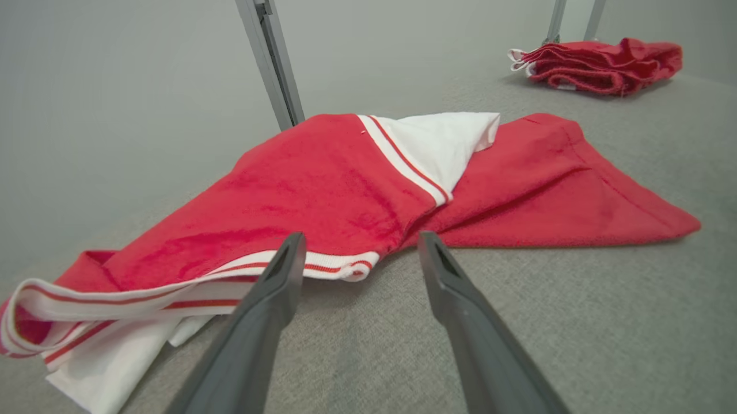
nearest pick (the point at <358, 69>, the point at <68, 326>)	point at <68, 326>
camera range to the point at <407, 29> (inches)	26.6
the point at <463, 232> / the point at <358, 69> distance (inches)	23.8
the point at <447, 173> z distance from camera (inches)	7.3
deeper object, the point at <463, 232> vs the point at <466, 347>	point at <463, 232>
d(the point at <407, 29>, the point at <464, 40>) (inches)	8.6
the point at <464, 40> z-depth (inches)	31.2
